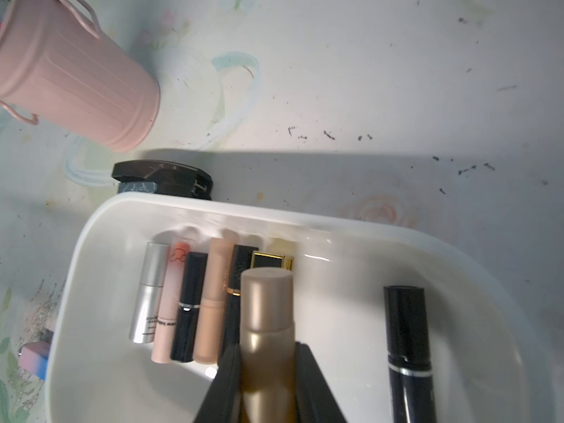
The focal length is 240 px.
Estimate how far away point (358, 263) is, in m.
0.153
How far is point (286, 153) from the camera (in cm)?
19.2
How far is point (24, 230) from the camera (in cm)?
32.8
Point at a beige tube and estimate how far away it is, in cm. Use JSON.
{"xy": [267, 313], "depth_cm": 8.3}
